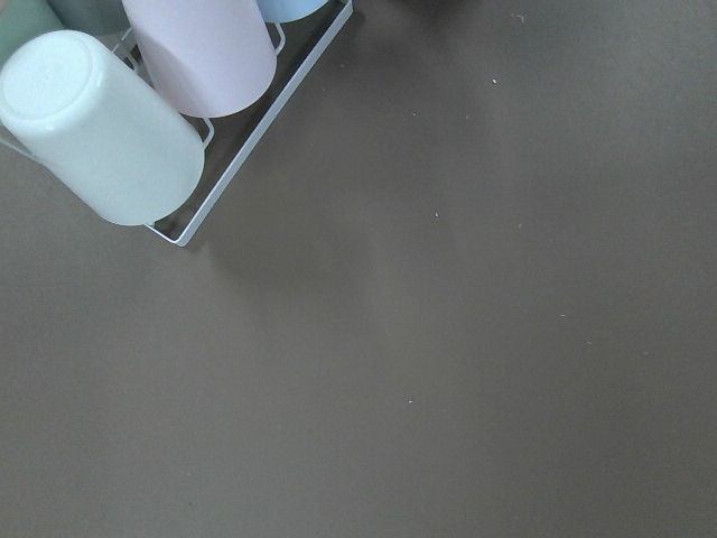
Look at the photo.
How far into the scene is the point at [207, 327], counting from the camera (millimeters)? ~373 millimeters.
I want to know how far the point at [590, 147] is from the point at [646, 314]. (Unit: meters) ~0.125 meters.
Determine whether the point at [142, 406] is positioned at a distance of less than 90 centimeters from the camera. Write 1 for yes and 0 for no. 1
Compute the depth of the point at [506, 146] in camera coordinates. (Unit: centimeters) ~38.1 centimeters.
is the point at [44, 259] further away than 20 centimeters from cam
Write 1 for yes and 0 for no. 1
